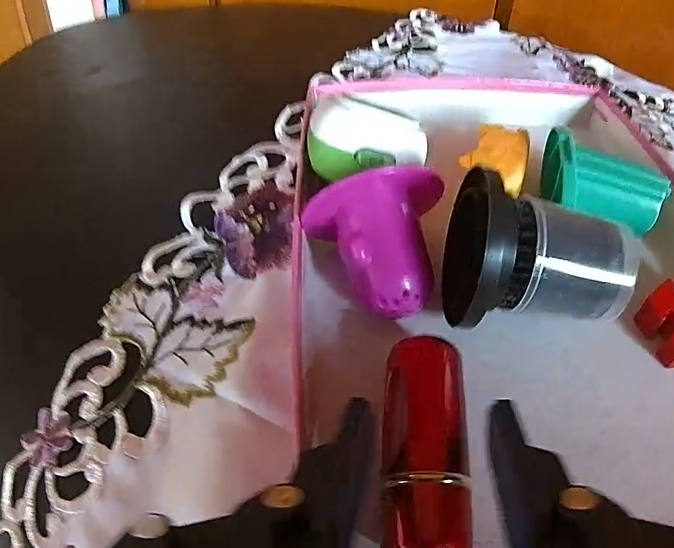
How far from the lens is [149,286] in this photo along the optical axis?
0.645ft

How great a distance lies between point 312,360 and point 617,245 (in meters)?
0.118

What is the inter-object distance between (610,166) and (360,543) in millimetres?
186

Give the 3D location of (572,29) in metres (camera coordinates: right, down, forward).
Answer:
(0.240, -0.272, 0.385)

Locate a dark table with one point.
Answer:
(36, 134)

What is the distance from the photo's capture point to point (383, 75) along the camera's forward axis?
307 millimetres

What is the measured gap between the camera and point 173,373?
0.166 meters

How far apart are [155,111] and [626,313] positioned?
0.337 m

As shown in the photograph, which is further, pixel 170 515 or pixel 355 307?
pixel 355 307

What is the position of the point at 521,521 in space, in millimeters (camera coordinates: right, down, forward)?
(32, 46, 68)

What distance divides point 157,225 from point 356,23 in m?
0.312

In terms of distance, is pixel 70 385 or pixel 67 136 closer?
pixel 70 385

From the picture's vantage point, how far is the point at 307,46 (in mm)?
371

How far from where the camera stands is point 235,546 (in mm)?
64

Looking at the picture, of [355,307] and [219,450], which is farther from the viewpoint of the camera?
[355,307]

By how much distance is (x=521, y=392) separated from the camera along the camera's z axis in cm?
14.5

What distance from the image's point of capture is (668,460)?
0.119 meters

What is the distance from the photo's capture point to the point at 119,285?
0.653 ft
